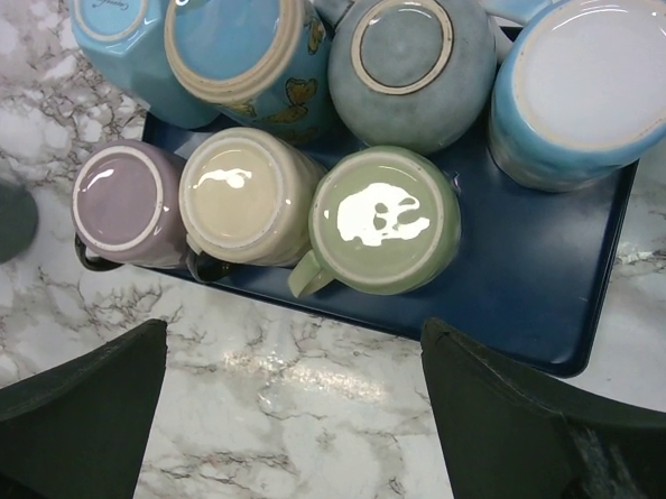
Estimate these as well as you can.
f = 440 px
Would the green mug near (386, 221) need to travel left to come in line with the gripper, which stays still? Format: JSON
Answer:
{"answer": true}
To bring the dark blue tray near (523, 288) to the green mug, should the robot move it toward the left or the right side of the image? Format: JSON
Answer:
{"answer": "left"}
